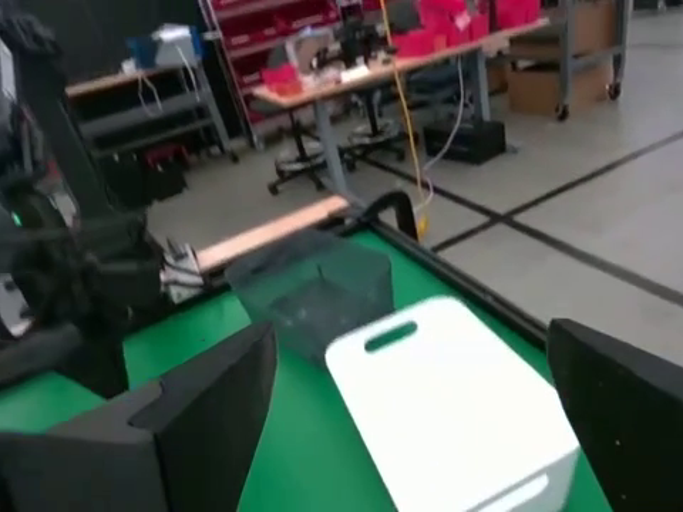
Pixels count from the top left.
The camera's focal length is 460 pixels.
Only counting the approach direction, the white lidded bin at (457, 391) is forward of the fingertip plane by 9 inches.
In the gripper's frame, the white lidded bin at (457, 391)'s up/down displacement from the approach line is 8 inches down.
Lining my fingers up with the white lidded bin at (457, 391) takes a sideways move of 3 inches right.
